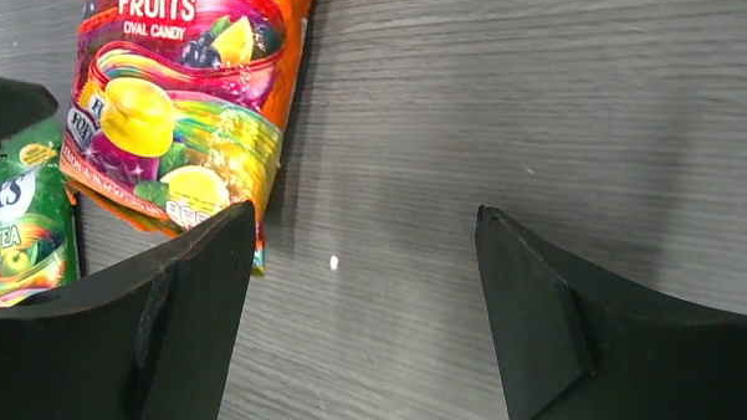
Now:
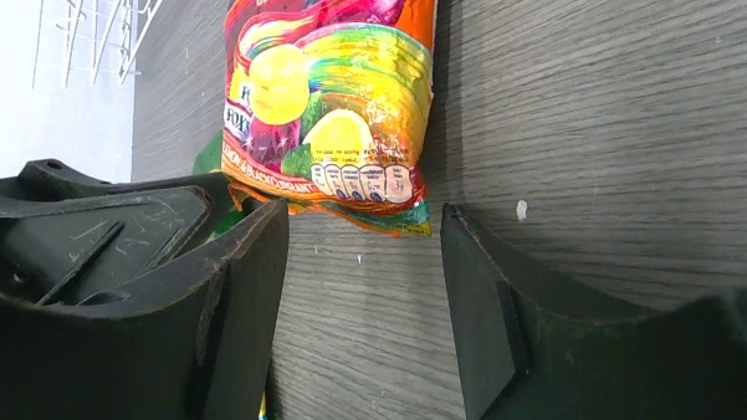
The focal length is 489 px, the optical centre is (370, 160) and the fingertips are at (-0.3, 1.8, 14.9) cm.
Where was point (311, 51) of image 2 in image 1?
[181, 107]
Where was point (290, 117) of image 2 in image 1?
[148, 153]
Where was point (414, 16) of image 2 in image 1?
[275, 106]
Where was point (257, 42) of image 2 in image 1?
[120, 67]
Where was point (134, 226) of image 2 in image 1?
out of view
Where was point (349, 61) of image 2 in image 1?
[215, 130]
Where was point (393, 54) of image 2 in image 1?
[254, 134]
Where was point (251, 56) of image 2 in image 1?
[111, 76]
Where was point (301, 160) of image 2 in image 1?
[157, 193]
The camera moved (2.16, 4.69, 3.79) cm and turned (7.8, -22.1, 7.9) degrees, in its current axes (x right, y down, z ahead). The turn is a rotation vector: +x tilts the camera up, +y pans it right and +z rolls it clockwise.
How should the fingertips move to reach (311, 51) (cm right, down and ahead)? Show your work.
Same point in image 1: (181, 107)
Lens distortion: small
With the camera's turn undone = (181, 107) rotated by (-7.8, 22.1, -7.9) degrees = (378, 188)
Disparity in y = 188 - 51 = 137 px
Pixels from centre = 188 - 160 = 28 px
Depth = (focal length * move down - pixels from centre * move ahead) / disparity = (489 * 4.69 - 28 * 3.79) / 137 = (2293.41 - 106.12) / 137 = 2187.29 / 137 = 16.0 cm
Right of the camera = (x - centre x) * depth / focal length = (311 - 370) * 16.0 / 489 = -1.9 cm
Down from the camera = (y - centre y) * depth / focal length = (51 - 160) * 16.0 / 489 = -3.6 cm
From the fingertips = (right, down, depth) - fingertips = (-1.9, -3.6, 16.0) - (-0.3, 1.8, 14.9) = (-1.6, -5.4, 1.1) cm
Is that point where the fingertips would close? no
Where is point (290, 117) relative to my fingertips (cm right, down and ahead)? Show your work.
Same point in image 1: (148, 153)
Lens distortion: small
With the camera's turn undone = (148, 153) rotated by (-7.8, 22.1, -7.9) degrees = (354, 234)
Disparity in y = 234 - 117 = 117 px
Pixels from centre = 234 - 160 = 74 px
Depth = (focal length * move down - pixels from centre * move ahead) / disparity = (489 * 4.69 - 74 * 3.79) / 117 = (2293.41 - 280.46) / 117 = 2012.95 / 117 = 17.2 cm
Right of the camera = (x - centre x) * depth / focal length = (290 - 370) * 17.2 / 489 = -2.8 cm
Down from the camera = (y - centre y) * depth / focal length = (117 - 160) * 17.2 / 489 = -1.5 cm
From the fingertips = (right, down, depth) - fingertips = (-2.8, -1.5, 17.2) - (-0.3, 1.8, 14.9) = (-2.5, -3.3, 2.3) cm
Is that point where the fingertips would close? no
